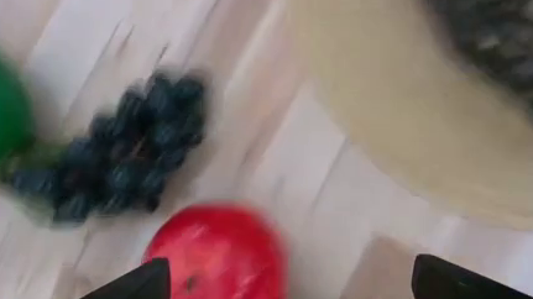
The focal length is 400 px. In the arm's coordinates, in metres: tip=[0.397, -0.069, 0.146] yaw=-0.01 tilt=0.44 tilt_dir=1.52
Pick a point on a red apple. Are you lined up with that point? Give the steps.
Red apple: pixel (218, 273)
Where the gripper would land: (270, 260)
Error right in the picture ≈ -0.027 m
Error up in the picture ≈ -0.006 m
Picture right, in the arm's axes = (cos(yaw), sin(yaw)) = (cos(-0.01), sin(-0.01)) = (1.000, -0.010)
Picture up, in the arm's axes = (-sin(yaw), cos(yaw)) = (0.010, 1.000)
Move = error right × picture right + error up × picture up = -0.027 × (1.000, -0.010) + (-0.006) × (0.010, 1.000) = (-0.027, -0.006) m
Target = tip + move = (0.397, -0.069) + (-0.027, -0.006) = (0.370, -0.075) m
Length of the move = √((-0.027)² + (-0.006)²) = 0.028 m
Lined up (within 0.02 m)? 0.028 ≥ 0.02, so no
